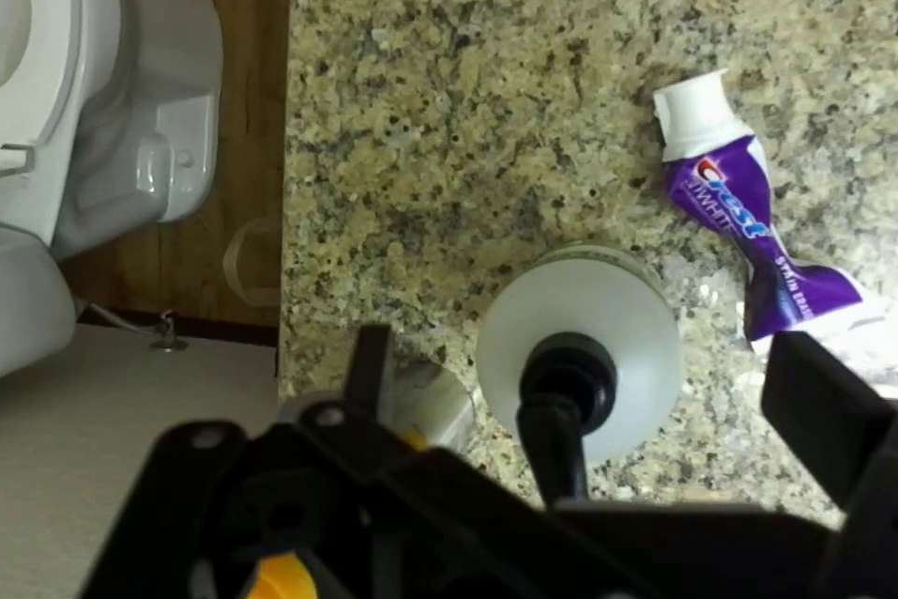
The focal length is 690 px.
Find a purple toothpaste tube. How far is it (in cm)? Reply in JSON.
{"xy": [734, 195], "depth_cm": 28.6}
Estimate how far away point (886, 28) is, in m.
0.288
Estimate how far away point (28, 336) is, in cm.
85.3
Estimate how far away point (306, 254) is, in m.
0.366
